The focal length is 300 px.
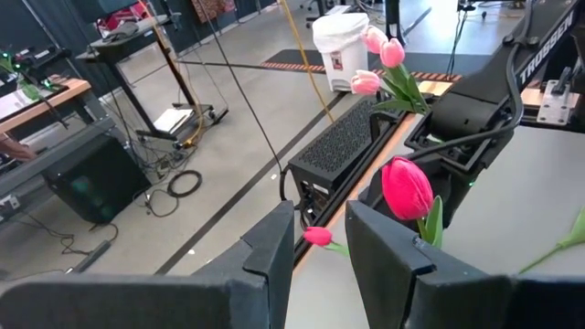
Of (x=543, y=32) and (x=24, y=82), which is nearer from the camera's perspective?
(x=543, y=32)

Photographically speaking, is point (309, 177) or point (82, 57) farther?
point (82, 57)

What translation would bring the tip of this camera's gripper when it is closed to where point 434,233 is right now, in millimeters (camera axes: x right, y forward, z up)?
(105, 133, -36)

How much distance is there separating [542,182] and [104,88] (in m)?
4.09

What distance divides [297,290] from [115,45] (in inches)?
92.30

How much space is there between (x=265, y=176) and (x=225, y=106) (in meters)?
1.39

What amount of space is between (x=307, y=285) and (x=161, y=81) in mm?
4176

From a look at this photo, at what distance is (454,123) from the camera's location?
317mm

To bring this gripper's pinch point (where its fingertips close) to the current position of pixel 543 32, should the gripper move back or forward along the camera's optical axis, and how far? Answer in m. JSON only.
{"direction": "forward", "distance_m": 0.209}

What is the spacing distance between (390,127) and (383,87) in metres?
0.31

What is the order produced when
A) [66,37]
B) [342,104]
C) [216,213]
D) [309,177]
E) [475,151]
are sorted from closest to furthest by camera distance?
[475,151]
[309,177]
[216,213]
[342,104]
[66,37]

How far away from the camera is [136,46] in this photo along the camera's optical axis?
2.24 m

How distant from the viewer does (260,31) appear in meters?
5.20

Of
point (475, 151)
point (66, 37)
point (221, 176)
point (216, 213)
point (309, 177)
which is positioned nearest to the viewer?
point (475, 151)

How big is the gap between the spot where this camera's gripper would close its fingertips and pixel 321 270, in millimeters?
453

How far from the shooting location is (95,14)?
80.78 inches

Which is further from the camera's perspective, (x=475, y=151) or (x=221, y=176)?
(x=221, y=176)

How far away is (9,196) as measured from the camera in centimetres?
215.0

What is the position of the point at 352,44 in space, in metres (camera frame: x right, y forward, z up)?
(0.489, 2.522, 1.050)

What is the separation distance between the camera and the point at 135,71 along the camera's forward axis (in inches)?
179.71

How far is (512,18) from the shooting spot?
308.8 cm

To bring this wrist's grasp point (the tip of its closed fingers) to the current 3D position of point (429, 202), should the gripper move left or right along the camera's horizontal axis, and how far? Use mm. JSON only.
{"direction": "right", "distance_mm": 86}

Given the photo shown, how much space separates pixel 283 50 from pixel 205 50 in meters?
1.72

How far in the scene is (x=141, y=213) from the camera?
7.141ft

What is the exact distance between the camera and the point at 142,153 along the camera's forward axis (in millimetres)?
2771

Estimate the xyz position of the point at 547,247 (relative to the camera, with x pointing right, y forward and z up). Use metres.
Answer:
(0.400, 0.463, -0.127)

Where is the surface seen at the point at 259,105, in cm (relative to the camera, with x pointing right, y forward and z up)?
(-36.9, 304.1, 63.2)
